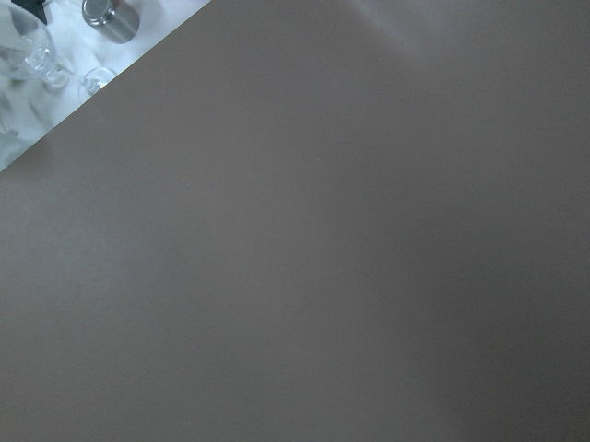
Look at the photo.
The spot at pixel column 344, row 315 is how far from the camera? About 39.6cm
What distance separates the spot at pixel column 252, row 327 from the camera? About 41.8cm
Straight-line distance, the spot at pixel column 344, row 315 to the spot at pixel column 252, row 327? About 9.2cm
